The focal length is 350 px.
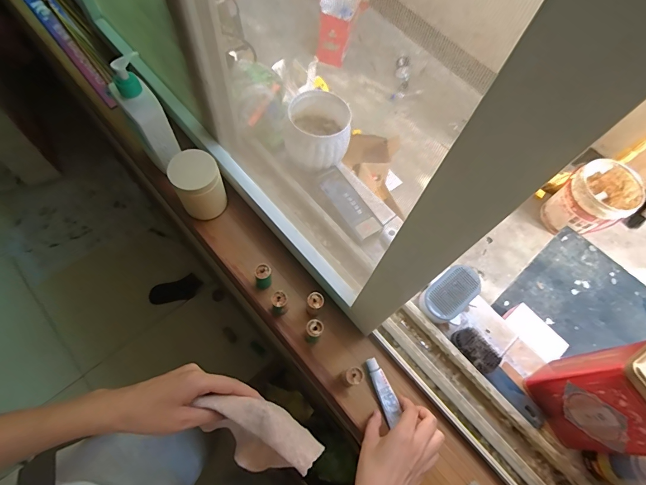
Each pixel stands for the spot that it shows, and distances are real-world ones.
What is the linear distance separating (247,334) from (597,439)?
1.118 metres

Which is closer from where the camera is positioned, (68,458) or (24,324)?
(68,458)

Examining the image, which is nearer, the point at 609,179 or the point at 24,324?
the point at 24,324

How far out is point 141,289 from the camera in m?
1.612

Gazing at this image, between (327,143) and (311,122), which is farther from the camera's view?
(311,122)

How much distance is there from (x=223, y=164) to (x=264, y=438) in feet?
1.301

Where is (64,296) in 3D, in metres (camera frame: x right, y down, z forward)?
(-1.143, 0.239, 1.565)

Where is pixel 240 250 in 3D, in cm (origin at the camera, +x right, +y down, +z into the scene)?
(-13.4, 1.3, 57.6)

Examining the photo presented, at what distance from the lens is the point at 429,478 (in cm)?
48.0

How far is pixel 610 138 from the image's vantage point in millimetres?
2164

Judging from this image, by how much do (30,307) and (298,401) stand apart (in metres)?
1.343

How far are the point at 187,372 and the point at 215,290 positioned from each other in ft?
3.538

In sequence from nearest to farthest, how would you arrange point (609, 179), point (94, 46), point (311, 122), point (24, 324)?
point (311, 122) → point (94, 46) → point (24, 324) → point (609, 179)

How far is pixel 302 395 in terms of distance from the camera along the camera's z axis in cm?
105.0

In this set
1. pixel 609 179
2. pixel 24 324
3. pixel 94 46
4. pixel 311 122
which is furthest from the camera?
pixel 609 179

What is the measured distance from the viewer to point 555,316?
123.4 centimetres

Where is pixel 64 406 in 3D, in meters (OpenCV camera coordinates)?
(-0.248, 0.157, 0.339)

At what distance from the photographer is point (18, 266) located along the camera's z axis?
151.5cm

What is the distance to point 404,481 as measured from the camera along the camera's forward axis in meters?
0.397

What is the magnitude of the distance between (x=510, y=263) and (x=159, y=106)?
202.6cm

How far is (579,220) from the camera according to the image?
77.18 inches

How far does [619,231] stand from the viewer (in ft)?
7.369

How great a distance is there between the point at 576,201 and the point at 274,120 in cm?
190.9
